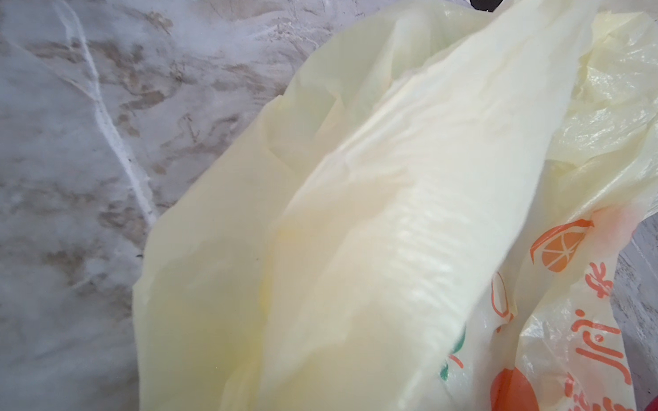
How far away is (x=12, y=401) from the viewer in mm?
89

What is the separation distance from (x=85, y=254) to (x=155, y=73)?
0.286 feet

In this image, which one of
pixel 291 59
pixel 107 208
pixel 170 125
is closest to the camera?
pixel 107 208

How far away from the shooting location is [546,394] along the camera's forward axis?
0.518ft

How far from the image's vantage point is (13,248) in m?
0.10

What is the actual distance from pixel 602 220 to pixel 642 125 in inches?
2.43

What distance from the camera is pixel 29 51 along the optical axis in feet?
0.40

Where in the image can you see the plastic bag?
[382, 231]

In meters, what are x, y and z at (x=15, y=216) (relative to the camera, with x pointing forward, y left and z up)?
(0.102, 0.111, -0.004)

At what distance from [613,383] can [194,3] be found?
294 millimetres

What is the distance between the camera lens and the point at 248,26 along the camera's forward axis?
0.19 m

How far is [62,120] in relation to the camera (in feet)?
0.39

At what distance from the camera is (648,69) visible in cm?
18.6

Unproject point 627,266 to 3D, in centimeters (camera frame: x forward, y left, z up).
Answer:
(37.5, -36.2, -6.9)

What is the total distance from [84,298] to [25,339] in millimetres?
18

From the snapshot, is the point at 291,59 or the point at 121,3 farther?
the point at 291,59

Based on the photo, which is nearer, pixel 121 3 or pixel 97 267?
pixel 97 267

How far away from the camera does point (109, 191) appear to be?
0.12 meters
